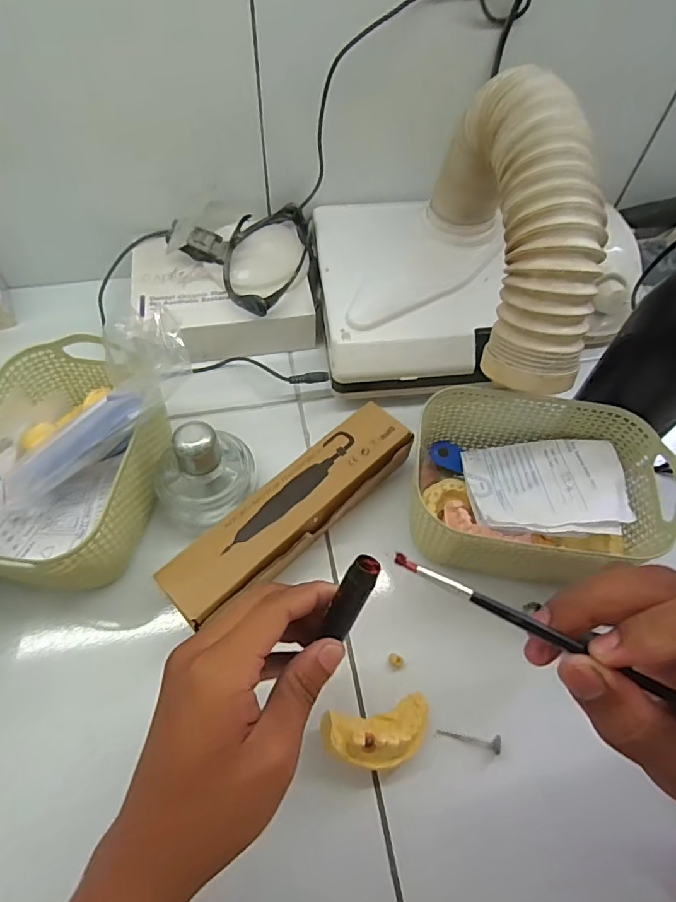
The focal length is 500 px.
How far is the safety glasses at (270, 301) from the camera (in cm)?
45.7
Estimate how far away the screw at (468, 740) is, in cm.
32.3
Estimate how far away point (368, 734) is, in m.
0.295
